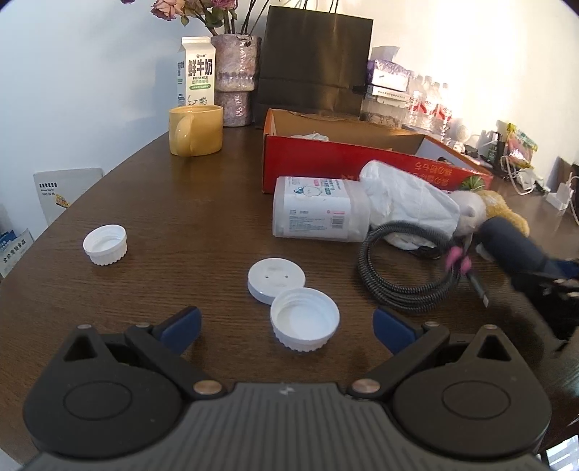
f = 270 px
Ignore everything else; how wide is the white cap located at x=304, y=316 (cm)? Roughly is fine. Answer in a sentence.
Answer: In reality, the white cap located at x=304, y=316 is 4 cm wide.
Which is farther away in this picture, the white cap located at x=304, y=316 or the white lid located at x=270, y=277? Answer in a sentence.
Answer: Of the white cap located at x=304, y=316 and the white lid located at x=270, y=277, the more distant from the viewpoint is the white lid.
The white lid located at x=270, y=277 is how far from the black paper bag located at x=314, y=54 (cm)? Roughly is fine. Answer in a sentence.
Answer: The vector from the black paper bag located at x=314, y=54 to the white lid located at x=270, y=277 has a length of 58 cm.
